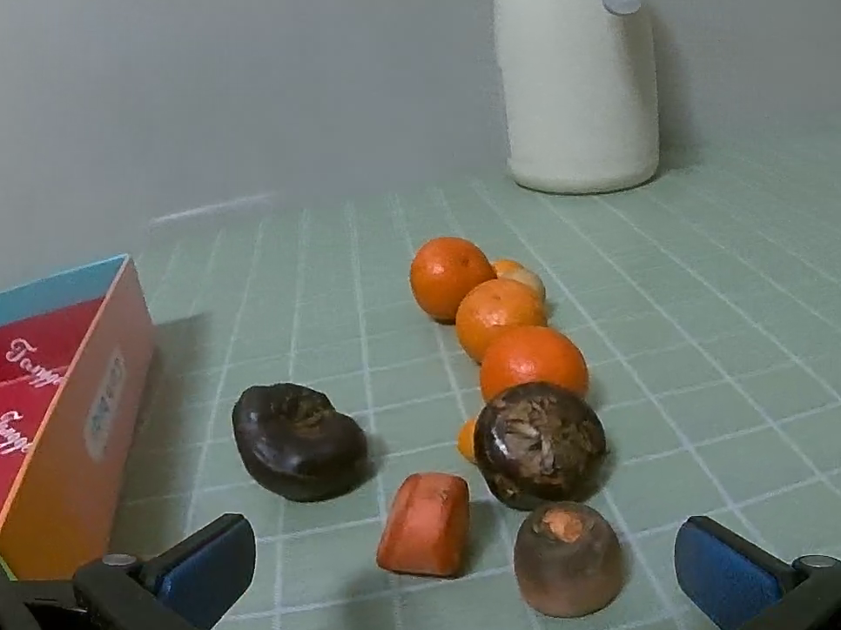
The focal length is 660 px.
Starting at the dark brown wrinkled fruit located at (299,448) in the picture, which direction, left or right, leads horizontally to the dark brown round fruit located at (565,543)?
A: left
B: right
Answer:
B
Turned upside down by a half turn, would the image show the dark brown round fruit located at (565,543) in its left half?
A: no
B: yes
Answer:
B
